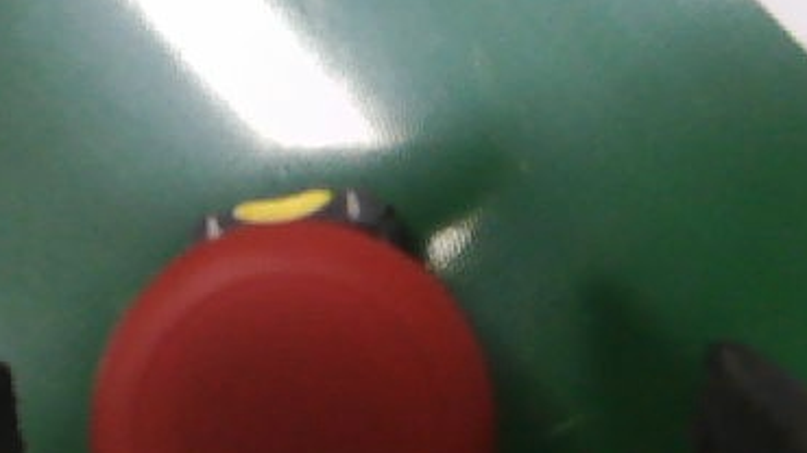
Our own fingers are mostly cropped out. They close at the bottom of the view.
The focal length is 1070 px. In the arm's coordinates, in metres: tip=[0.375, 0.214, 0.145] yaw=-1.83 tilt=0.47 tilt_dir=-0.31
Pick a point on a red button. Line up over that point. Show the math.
Red button: at (295, 419)
Where the gripper would land: (380, 438)
Error right in the image ≈ -0.010 m
Error up in the image ≈ 0.003 m
Image right, in the arm's axes = (cos(yaw), sin(yaw)) = (cos(-1.83), sin(-1.83)) = (-0.256, -0.967)
Image up, in the arm's axes = (-sin(yaw), cos(yaw)) = (0.967, -0.256)
Move = error right * image right + error up * image up = -0.010 * (-0.256, -0.967) + 0.003 * (0.967, -0.256) = (0.005, 0.009) m
Target = tip + move = (0.375, 0.214) + (0.005, 0.009) = (0.380, 0.223) m
Length of the move = sqrt(0.005^2 + 0.009^2) = 0.010 m
Lined up already (within 0.02 m)? 0.010 < 0.02, so yes
